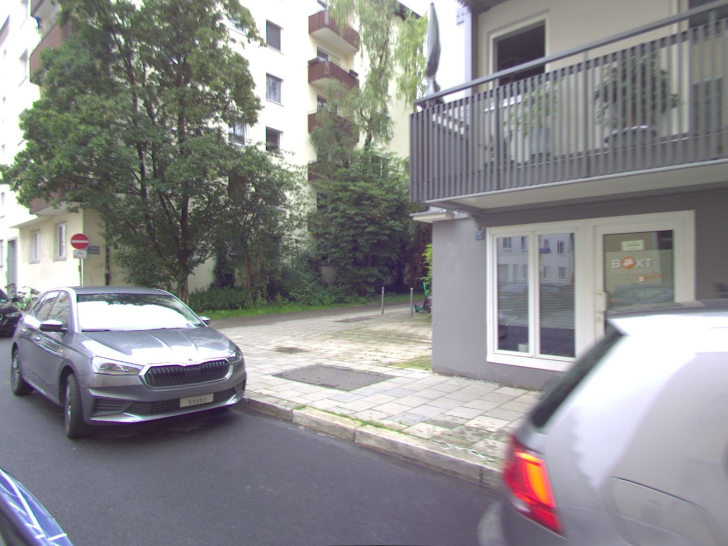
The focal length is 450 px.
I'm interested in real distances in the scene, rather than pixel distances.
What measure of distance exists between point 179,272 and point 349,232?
729cm

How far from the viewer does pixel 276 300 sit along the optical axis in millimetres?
21428

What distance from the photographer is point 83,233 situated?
17.6 meters

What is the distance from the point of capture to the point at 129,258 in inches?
675

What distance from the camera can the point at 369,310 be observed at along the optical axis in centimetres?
1890

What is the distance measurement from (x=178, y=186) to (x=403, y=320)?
317 inches

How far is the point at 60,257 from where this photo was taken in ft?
67.0

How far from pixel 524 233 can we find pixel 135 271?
47.8 ft

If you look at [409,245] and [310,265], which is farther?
[409,245]

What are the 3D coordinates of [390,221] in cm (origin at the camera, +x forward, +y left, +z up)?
(2100, -124, 232)

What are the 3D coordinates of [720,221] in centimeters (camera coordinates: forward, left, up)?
(440, -355, 50)

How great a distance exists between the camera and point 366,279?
2210cm

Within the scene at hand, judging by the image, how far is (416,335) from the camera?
433 inches

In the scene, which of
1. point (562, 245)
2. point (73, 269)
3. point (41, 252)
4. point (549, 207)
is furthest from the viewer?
point (41, 252)

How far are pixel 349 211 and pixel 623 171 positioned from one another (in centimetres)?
1682

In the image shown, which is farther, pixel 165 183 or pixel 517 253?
pixel 165 183

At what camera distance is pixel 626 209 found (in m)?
4.97

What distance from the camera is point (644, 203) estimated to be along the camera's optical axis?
4849 millimetres

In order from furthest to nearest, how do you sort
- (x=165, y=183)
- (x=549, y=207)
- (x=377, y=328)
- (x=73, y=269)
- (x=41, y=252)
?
(x=41, y=252)
(x=73, y=269)
(x=165, y=183)
(x=377, y=328)
(x=549, y=207)

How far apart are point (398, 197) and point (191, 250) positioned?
9.42 meters

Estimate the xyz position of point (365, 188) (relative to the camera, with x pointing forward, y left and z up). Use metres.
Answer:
(20.16, -0.06, 3.64)

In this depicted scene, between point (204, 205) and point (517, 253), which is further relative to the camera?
point (204, 205)

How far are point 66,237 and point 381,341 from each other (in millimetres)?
15485
